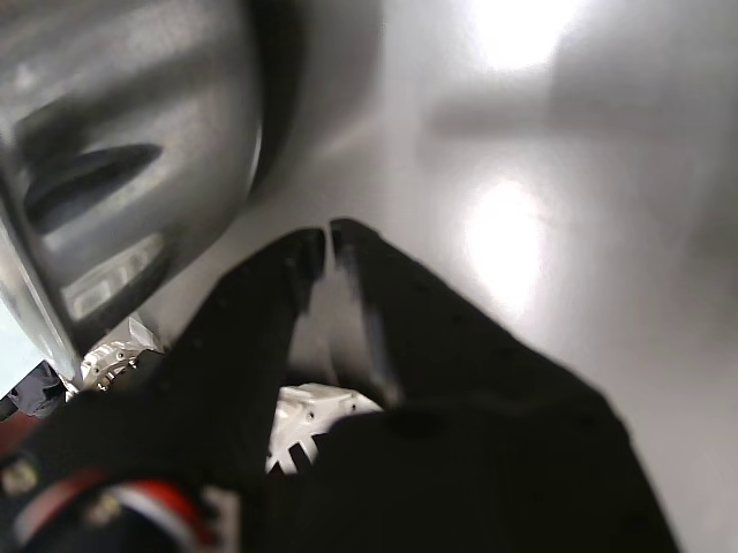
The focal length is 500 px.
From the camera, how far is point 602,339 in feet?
0.450

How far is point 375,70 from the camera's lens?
12.9 centimetres

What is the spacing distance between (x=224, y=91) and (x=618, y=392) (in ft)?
0.506

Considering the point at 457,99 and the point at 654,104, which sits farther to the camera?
the point at 457,99

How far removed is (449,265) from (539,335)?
38 mm

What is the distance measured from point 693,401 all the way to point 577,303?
55 mm

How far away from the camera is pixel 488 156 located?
4.94 inches

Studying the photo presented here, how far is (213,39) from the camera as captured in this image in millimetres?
117

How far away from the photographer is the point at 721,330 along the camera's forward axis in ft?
0.348

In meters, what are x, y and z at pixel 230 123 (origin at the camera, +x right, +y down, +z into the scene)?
(-0.037, -0.045, 0.136)

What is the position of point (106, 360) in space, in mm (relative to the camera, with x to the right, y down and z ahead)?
(-193, 62, 339)

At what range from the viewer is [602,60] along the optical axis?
0.090m

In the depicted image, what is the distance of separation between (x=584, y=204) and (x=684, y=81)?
46 mm

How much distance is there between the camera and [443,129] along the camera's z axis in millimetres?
129

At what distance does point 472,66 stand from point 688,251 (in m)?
0.073

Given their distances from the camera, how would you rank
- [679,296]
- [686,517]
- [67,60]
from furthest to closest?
[686,517]
[679,296]
[67,60]

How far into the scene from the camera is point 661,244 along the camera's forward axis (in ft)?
0.354

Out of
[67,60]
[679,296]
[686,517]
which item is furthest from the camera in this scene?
[686,517]

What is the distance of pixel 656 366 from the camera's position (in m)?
0.128

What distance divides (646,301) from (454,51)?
0.085m

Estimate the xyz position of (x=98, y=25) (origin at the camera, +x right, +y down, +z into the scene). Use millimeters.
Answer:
(-59, -59, 88)

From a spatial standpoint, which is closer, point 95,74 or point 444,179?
point 95,74
